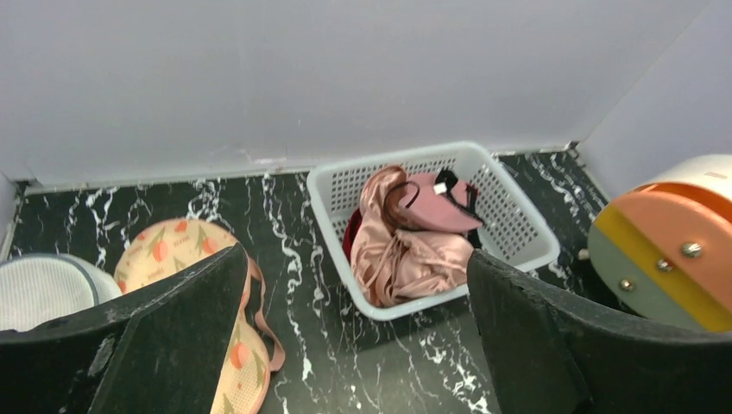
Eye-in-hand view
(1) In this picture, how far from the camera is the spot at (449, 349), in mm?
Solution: Somewhere near 555 mm.
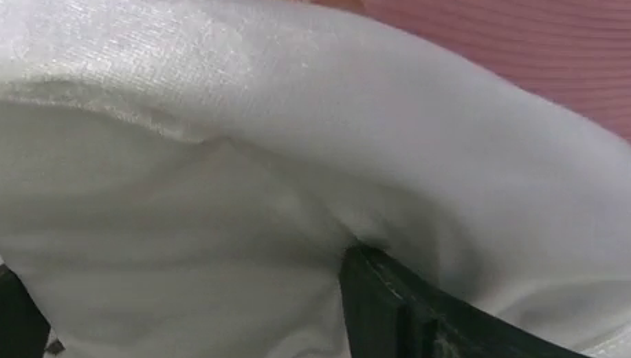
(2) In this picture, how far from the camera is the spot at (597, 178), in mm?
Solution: Somewhere near 117 mm.
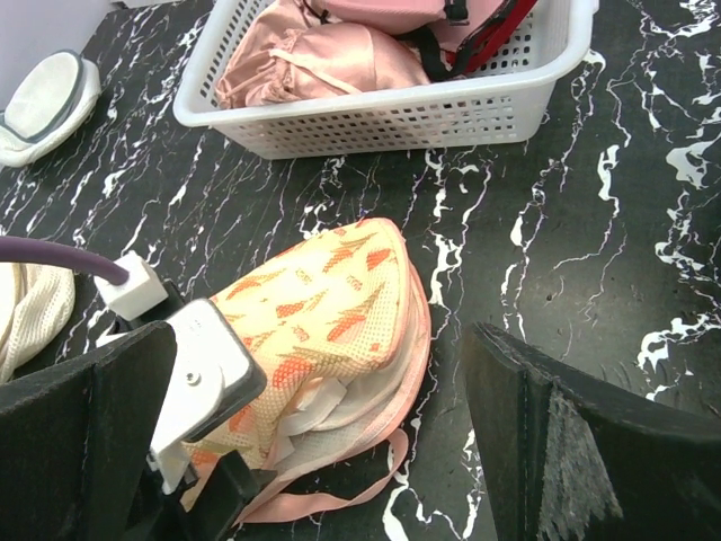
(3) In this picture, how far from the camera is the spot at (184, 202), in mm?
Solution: Somewhere near 537 mm.
